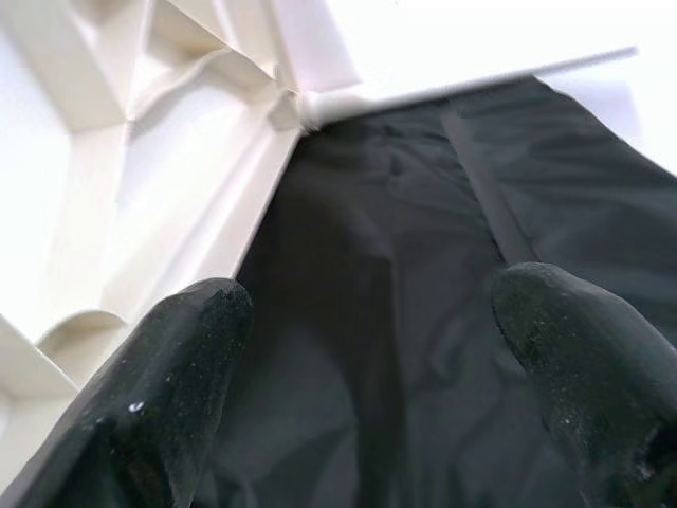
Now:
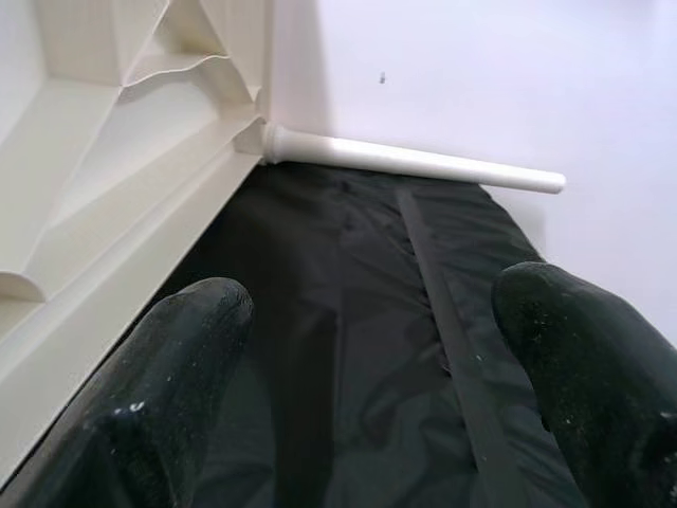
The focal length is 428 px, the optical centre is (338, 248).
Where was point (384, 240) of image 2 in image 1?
[435, 174]
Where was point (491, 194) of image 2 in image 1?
[549, 83]
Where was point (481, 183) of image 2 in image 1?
[536, 74]
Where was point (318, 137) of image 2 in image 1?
[350, 89]
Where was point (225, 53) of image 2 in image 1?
[223, 44]
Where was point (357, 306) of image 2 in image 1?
[412, 250]
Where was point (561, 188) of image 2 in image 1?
[633, 48]
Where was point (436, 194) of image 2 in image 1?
[485, 105]
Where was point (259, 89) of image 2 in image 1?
[274, 64]
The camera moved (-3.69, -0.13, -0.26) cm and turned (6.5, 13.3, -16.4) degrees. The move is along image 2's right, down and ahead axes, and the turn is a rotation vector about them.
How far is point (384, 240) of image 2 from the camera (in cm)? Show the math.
Match in image 1: (435, 174)
Lens distortion: small
Without the rotation = (435, 174) rotated by (-6.5, -13.3, 16.4) degrees = (344, 239)
Shift in x = 344 - 384 = -40 px
Pixels from centre = 344 - 338 = 6 px
Depth = (focal length * move right - pixels from centre * move ahead) / shift = (428 * (-3.69) - 6 * (-0.26)) / (-40) = (-1579.32 - (-1.56)) / (-40) = -1577.76 / (-40) = 39.4 cm
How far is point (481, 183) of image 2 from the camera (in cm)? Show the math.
Match in image 1: (536, 74)
Lens distortion: small
Without the rotation = (536, 74) rotated by (-6.5, -13.3, 16.4) degrees = (451, 181)
Shift in x = 451 - 481 = -30 px
Pixels from centre = 451 - 338 = 113 px
Depth = (focal length * move right - pixels from centre * move ahead) / shift = (428 * (-3.69) - 113 * (-0.26)) / (-30) = (-1579.32 - (-29.38)) / (-30) = -1549.94 / (-30) = 51.7 cm
